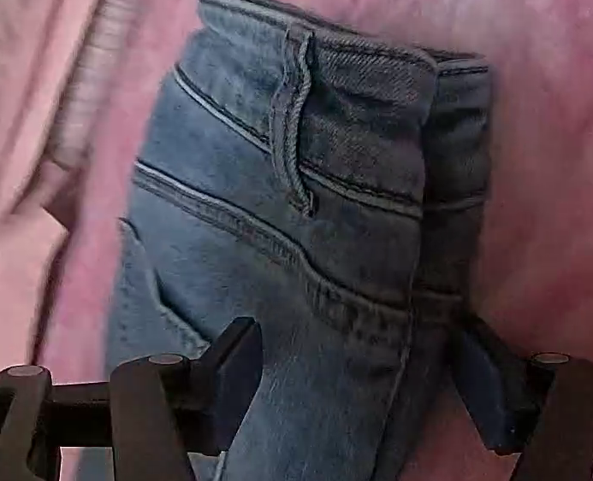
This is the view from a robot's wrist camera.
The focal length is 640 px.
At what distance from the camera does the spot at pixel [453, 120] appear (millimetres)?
161 millimetres
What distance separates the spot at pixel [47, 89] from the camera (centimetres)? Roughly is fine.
72 centimetres
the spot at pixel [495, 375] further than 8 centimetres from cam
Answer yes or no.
yes
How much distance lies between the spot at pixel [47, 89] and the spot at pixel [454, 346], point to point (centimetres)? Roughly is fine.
70 centimetres
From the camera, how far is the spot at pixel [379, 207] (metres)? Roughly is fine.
0.14 metres
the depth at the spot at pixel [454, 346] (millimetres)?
136 millimetres
